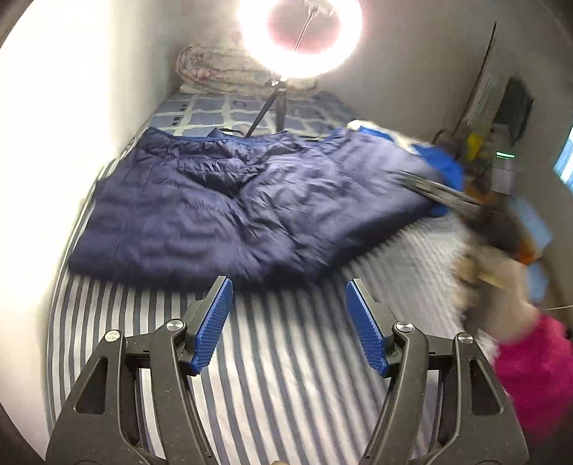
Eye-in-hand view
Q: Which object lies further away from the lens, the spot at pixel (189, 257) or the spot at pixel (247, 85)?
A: The spot at pixel (247, 85).
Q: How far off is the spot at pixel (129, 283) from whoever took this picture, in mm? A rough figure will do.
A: 230 mm.
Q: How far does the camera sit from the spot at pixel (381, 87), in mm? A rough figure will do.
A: 1303 mm.
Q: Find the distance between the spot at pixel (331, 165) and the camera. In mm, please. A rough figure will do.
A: 460 mm.
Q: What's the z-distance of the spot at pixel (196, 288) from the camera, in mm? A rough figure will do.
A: 251 mm.
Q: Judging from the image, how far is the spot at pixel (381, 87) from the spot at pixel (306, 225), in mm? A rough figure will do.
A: 1565 mm.
